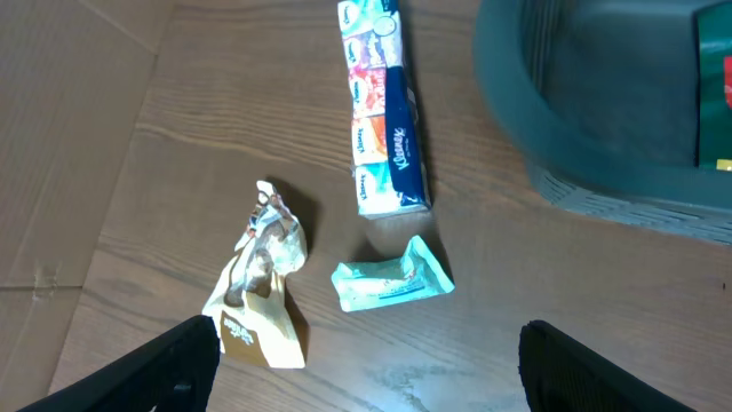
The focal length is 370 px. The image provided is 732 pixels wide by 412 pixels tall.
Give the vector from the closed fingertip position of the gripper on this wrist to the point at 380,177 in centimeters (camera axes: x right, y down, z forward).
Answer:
(1.3, -6.4, 29.9)

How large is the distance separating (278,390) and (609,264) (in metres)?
0.396

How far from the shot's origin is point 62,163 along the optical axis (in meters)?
0.503

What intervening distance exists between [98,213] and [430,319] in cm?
51.7

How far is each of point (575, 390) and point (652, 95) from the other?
40.1 cm

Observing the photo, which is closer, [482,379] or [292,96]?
[482,379]

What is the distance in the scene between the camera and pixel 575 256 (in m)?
0.381

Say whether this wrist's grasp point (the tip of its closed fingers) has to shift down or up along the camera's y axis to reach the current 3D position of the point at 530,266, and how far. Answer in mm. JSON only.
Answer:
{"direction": "down", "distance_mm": 29}

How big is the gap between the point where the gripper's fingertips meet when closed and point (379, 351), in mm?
352

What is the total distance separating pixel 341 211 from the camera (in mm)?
463

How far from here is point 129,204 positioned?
56.4 centimetres

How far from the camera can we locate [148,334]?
516mm

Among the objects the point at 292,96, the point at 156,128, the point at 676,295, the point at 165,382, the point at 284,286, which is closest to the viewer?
the point at 165,382

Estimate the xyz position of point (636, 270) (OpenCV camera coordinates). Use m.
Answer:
(0.265, 0.064, 0.364)

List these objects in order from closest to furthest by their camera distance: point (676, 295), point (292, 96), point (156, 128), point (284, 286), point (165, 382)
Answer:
point (165, 382)
point (676, 295)
point (284, 286)
point (292, 96)
point (156, 128)

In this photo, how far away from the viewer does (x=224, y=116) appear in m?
0.541

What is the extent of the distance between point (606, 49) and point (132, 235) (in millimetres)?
657

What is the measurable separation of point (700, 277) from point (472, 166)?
0.782 feet

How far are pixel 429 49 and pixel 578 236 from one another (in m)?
0.281

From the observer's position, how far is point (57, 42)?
0.473m

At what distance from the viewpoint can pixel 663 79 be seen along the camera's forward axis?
0.359m

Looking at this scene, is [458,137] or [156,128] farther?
[156,128]

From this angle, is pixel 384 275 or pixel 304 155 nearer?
pixel 384 275

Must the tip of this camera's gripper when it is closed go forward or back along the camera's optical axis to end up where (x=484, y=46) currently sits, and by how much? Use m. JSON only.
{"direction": "forward", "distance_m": 0.063}

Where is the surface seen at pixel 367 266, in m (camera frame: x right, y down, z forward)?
(-0.001, 0.065, 0.406)

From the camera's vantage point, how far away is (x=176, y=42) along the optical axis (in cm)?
59.5

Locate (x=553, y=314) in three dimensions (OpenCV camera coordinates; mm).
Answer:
(189, 110, 378)
